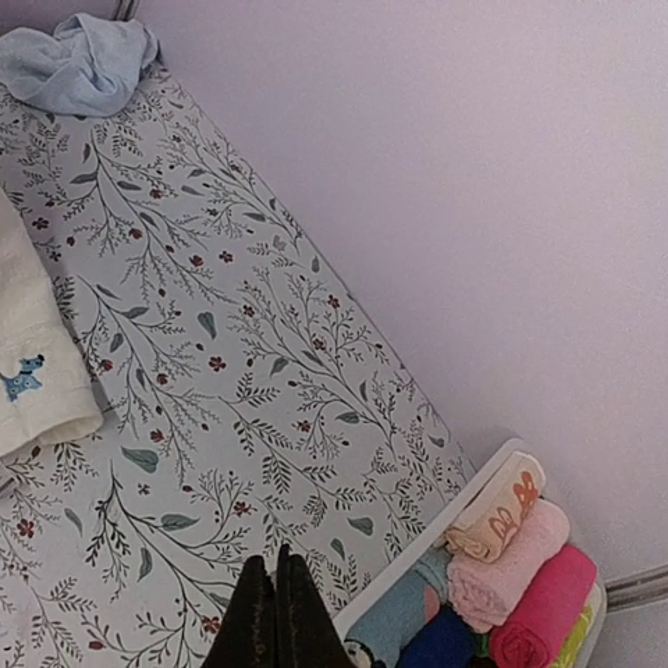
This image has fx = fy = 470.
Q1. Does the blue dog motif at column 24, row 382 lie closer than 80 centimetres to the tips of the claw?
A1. Yep

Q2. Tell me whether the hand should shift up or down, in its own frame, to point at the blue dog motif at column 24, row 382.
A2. Down

